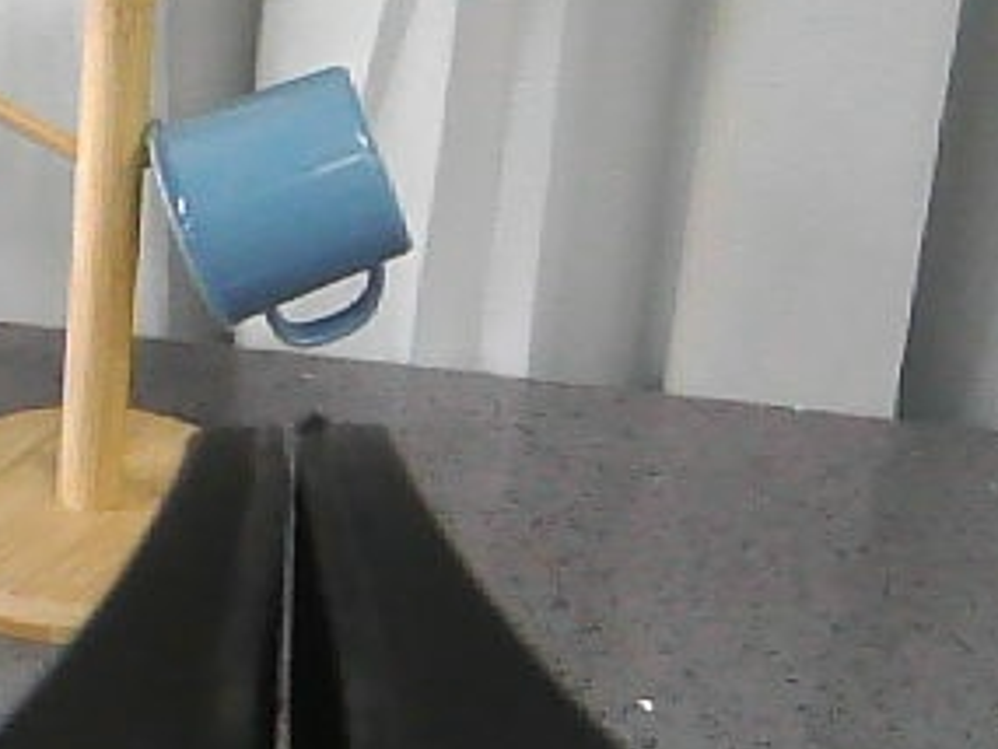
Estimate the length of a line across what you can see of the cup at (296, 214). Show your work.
Actual span ≈ 6.7 cm
Endpoints: (183, 252), (389, 184)
Apparent span = √((389 − 183)² + (252 − 184)²) = 217 px
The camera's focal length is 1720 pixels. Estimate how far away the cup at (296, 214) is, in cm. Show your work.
Distance from the camera = focal length × actual span / apparent span = 1720 × 6.7 / 217 = 53.1 cm
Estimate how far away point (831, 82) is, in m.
0.673
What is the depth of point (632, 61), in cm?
70.2
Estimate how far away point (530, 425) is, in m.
0.692
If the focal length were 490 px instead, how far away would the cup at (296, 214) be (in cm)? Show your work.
Distance from the camera = focal length × actual span / apparent span = 490 × 6.7 / 217 = 15.1 cm
